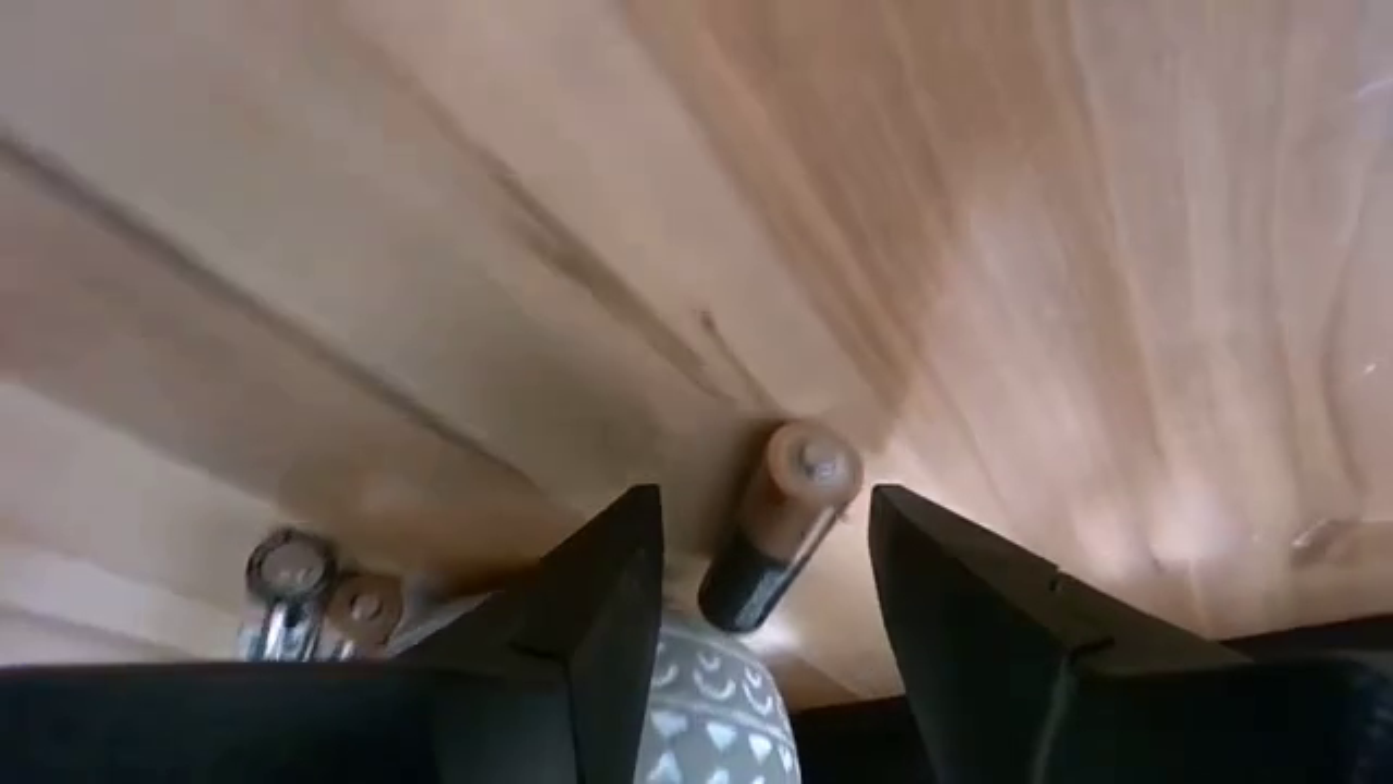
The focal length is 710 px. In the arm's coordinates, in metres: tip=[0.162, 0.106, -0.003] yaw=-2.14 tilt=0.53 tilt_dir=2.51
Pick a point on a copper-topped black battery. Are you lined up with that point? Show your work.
Copper-topped black battery: pixel (773, 528)
Where the gripper would land: (777, 515)
Gap right in the picture: about -0.001 m
Gap up in the picture: about 0.002 m
Picture right, in the arm's axes = (cos(yaw), sin(yaw)) = (cos(-2.14), sin(-2.14)) = (-0.539, -0.842)
Picture up, in the arm's axes = (-sin(yaw), cos(yaw)) = (0.842, -0.539)
Move = gap right * picture right + gap up * picture up = -0.001 * (-0.539, -0.842) + 0.002 * (0.842, -0.539) = (0.002, 0.000) m
Target = tip + move = (0.162, 0.106) + (0.002, 0.000) = (0.164, 0.106) m
Length of the move = sqrt(0.002^2 + 0.000^2) = 0.002 m
Lined up (within 0.02 m)? 0.002 < 0.02, so yes
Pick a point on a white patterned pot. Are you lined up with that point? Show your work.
White patterned pot: pixel (719, 695)
Where the gripper would land: (777, 515)
Gap right in the picture: about -0.008 m
Gap up in the picture: about -0.040 m
Picture right, in the arm's axes = (cos(yaw), sin(yaw)) = (cos(-2.14), sin(-2.14)) = (-0.539, -0.842)
Picture up, in the arm's axes = (-sin(yaw), cos(yaw)) = (0.842, -0.539)
Move = gap right * picture right + gap up * picture up = -0.008 * (-0.539, -0.842) + (-0.040) * (0.842, -0.539) = (-0.029, 0.028) m
Target = tip + move = (0.162, 0.106) + (-0.029, 0.028) = (0.133, 0.134) m
Length of the move = sqrt((-0.029)^2 + 0.028^2) = 0.040 m
Lined up (within 0.02 m)? 0.040 >= 0.02, so no
